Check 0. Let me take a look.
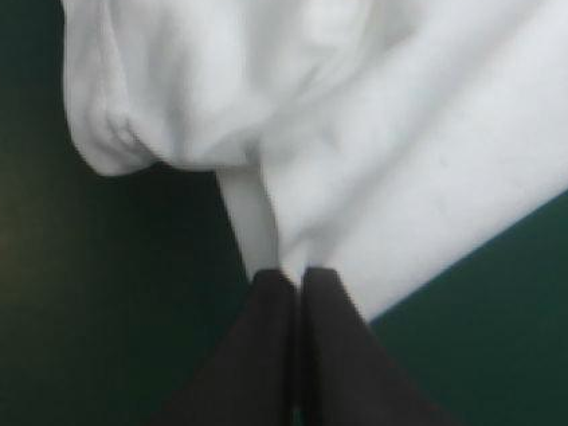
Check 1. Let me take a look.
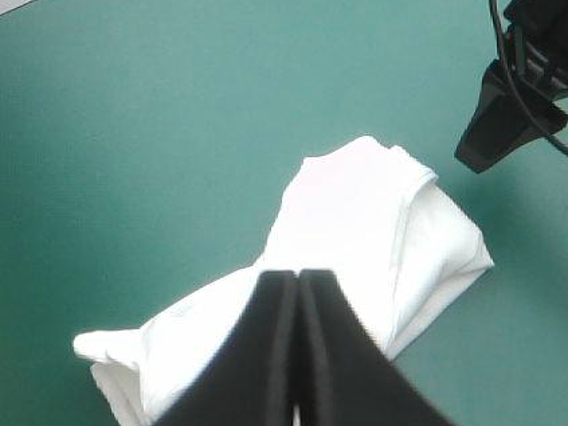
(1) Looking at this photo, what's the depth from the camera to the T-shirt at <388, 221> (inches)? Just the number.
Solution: 20.0
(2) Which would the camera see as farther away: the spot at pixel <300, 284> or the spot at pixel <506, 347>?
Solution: spot at pixel <506, 347>
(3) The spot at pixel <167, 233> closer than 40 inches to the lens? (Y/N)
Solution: Y
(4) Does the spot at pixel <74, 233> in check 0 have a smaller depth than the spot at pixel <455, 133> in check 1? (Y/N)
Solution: Y
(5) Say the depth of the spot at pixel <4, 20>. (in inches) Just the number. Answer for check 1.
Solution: 24.5
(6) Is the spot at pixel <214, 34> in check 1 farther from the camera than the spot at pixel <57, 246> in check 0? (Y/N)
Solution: Y
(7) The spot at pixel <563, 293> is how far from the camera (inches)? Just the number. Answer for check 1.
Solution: 18.9
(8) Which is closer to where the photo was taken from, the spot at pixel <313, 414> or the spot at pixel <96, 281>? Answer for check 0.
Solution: spot at pixel <313, 414>
